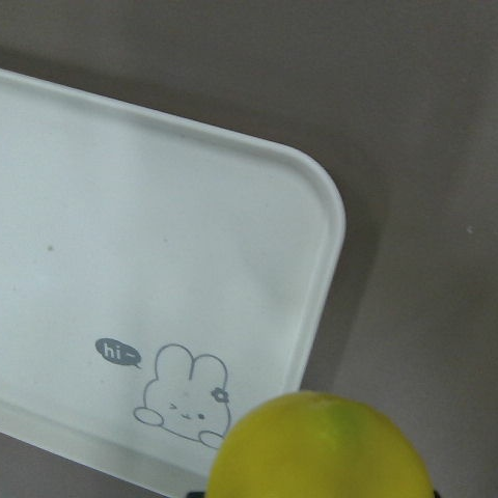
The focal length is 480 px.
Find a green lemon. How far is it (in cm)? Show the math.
Location: (307, 443)
Edges: (222, 444), (410, 444)
Span in pixels = 410 − 222 = 188 px
Physical span ≈ 5.4 cm
Distance = focal length × physical span / span in pixels = 480 × 5.4 / 188 = 13.8 cm
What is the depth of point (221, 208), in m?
0.231
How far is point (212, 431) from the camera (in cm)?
28.0
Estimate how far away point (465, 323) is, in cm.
22.2
